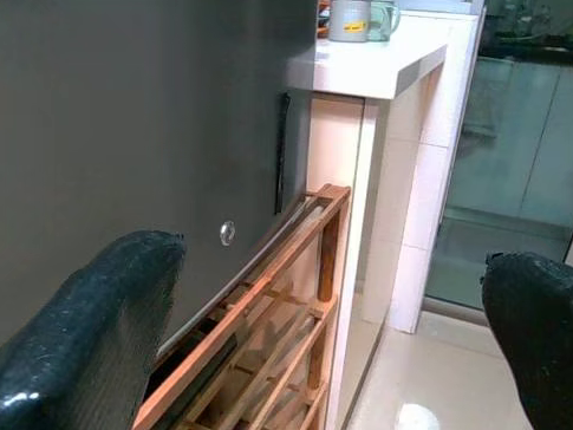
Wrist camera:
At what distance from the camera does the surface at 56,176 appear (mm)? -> 226 millimeters.
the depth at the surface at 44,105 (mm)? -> 212 millimeters.
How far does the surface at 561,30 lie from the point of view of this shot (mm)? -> 1065 millimeters.
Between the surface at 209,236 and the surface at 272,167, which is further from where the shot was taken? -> The surface at 272,167.
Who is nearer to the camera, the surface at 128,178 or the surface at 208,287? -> The surface at 128,178.
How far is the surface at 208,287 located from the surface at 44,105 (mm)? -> 210 millimeters.
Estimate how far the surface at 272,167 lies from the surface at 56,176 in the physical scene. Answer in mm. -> 253 millimeters.
